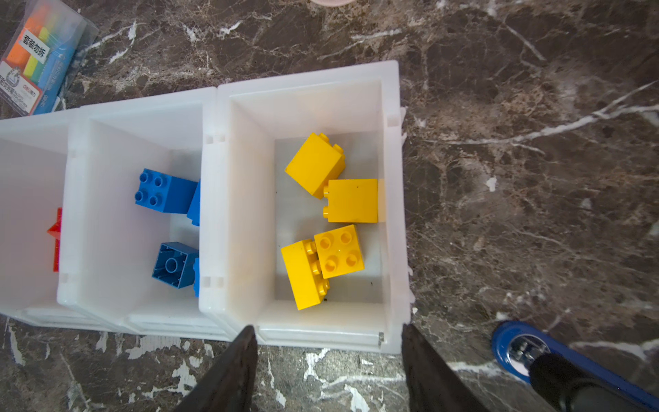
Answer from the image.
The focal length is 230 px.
- Splitting the image with a vertical line between the yellow lego seen at (316, 165) and the blue brick seen at (165, 193), is the blue brick seen at (165, 193) in the right or left part?
a. left
b. right
- a. left
- Would panning the wrist camera slightly right bring the blue brick seen at (165, 193) nearer the image centre?
a. no
b. yes
- a. no
